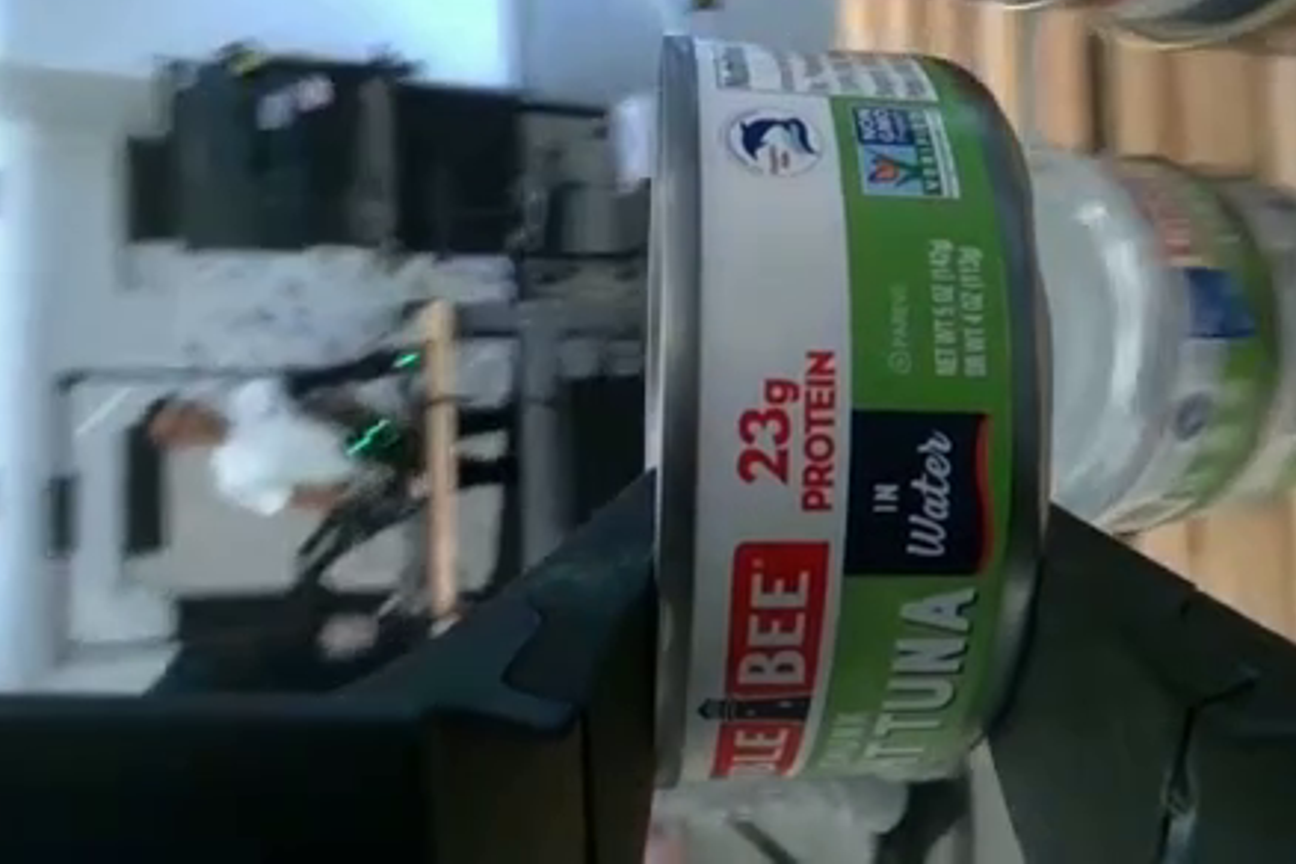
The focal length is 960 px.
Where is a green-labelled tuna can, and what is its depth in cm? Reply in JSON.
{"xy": [853, 424], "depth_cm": 7.9}
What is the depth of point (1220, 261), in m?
0.176
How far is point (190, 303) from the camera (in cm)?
367.9
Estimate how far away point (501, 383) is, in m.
3.189
